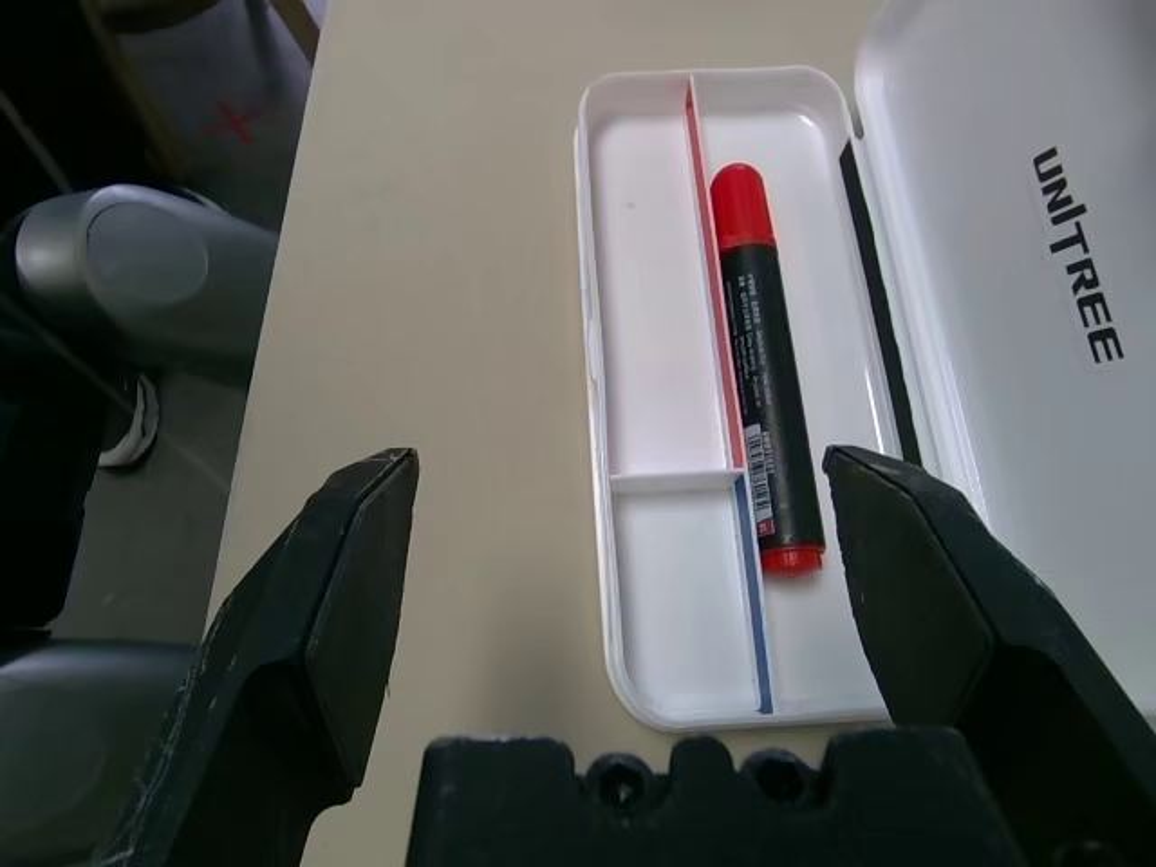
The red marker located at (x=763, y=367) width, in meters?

~0.017 m

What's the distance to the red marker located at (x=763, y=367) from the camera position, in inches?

~7.6 in

